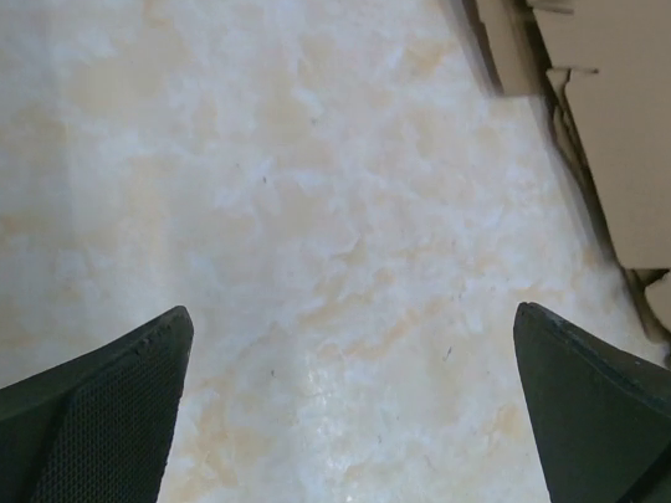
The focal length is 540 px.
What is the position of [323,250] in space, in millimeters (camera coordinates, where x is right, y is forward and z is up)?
(-7, 336, 1)

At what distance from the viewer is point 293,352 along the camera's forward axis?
31.1 centimetres

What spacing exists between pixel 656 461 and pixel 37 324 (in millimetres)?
267

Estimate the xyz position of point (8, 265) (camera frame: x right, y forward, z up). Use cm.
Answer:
(-15.9, 26.4, -0.7)

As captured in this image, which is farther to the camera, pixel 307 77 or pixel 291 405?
pixel 307 77

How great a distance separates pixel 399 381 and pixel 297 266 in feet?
0.314

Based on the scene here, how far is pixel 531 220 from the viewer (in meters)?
0.416

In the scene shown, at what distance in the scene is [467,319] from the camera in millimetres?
367

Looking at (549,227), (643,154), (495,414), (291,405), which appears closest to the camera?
(291,405)

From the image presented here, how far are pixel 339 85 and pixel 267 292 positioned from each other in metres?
0.158

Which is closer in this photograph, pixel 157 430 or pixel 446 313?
pixel 157 430

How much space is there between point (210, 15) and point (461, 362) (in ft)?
0.916

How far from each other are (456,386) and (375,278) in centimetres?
8.9

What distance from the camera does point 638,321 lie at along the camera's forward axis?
0.437m

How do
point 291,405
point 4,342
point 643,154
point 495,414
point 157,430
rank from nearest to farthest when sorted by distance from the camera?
point 157,430
point 4,342
point 291,405
point 495,414
point 643,154

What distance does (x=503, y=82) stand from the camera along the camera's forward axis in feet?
1.380

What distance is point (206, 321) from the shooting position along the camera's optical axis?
29.6cm

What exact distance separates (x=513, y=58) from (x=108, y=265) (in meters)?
0.350

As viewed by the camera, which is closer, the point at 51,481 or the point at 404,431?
the point at 51,481

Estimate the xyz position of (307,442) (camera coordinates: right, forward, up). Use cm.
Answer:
(-1.5, 30.1, -10.7)

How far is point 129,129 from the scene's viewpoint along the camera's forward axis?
30.6 cm

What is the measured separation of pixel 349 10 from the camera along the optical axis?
1.297ft

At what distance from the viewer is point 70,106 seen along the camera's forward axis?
11.64 inches
